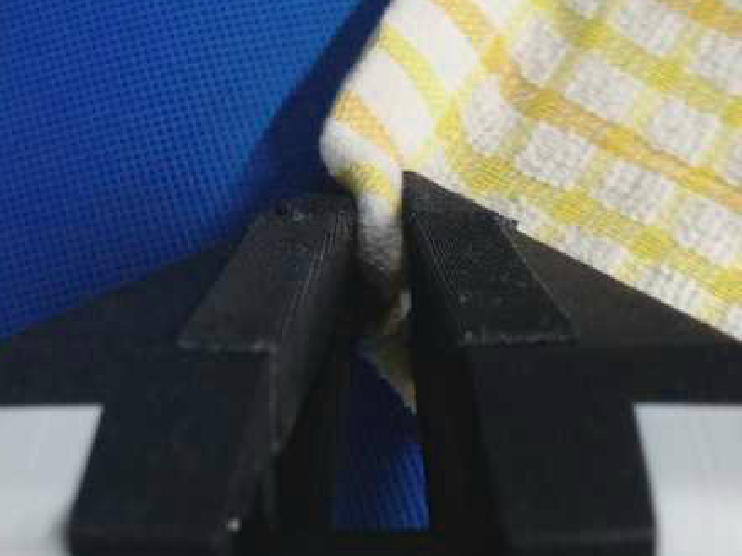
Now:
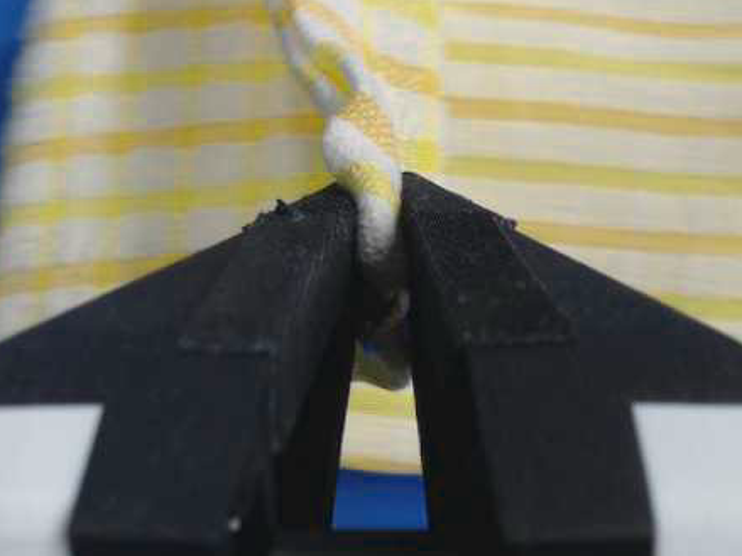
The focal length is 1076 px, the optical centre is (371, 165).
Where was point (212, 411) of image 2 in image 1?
on the gripper
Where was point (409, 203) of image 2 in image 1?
on the gripper
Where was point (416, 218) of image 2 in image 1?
on the gripper
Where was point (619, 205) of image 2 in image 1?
out of view
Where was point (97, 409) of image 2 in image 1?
on the gripper
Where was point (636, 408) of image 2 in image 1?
on the gripper
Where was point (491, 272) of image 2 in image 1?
on the gripper
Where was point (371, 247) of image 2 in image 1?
moved
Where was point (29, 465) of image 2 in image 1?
on the gripper
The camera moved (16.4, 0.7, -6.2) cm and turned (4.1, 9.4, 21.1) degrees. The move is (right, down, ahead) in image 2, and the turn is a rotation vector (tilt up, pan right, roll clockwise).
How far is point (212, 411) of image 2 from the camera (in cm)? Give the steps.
Match in image 1: it moves with the camera, so can't triangulate
Depth ≈ 8.3 cm
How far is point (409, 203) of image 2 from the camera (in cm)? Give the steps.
Match in image 1: it moves with the camera, so can't triangulate
Depth ≈ 13.9 cm
